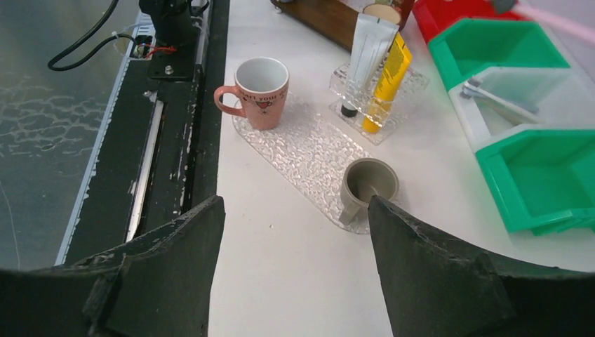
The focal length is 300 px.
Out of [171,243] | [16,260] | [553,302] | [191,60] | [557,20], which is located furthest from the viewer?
[557,20]

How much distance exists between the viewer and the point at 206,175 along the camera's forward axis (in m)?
0.418

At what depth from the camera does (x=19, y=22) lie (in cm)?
53.3

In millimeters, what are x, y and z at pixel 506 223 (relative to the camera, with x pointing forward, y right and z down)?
(379, 261, 69)

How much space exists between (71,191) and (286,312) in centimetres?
30.4

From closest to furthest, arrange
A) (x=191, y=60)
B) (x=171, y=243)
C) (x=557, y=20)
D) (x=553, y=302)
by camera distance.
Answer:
(x=553, y=302), (x=171, y=243), (x=191, y=60), (x=557, y=20)

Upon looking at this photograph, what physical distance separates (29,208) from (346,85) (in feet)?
1.396

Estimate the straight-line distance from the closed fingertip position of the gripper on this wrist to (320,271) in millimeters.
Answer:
230

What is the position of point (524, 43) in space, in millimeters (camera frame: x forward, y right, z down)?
(540, 405, -225)

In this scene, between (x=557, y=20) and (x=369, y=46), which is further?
(x=557, y=20)

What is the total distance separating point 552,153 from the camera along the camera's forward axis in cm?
42.7

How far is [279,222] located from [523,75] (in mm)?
430

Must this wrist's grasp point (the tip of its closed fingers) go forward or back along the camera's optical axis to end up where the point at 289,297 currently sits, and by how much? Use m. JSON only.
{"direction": "forward", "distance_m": 0.187}

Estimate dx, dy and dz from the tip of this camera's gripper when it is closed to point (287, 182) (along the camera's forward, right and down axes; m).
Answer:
(0.263, -0.016, 0.002)

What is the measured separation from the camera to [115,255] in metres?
0.078

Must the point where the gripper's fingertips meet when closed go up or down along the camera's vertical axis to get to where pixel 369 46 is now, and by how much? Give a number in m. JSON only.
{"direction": "up", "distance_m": 0.168}

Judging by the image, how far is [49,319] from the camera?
0.157 feet

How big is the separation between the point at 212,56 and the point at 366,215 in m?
0.397

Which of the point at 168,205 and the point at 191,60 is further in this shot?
the point at 191,60

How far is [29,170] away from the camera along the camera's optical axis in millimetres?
384

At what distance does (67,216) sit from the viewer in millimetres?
358

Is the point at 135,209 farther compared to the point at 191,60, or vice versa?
the point at 191,60

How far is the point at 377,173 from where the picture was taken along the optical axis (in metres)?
0.381

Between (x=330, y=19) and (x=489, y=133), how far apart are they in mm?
347

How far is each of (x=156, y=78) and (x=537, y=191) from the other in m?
0.605

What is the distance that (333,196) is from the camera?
15.95 inches

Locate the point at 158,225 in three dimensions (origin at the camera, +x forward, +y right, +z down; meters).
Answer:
(0.364, -0.170, 0.069)
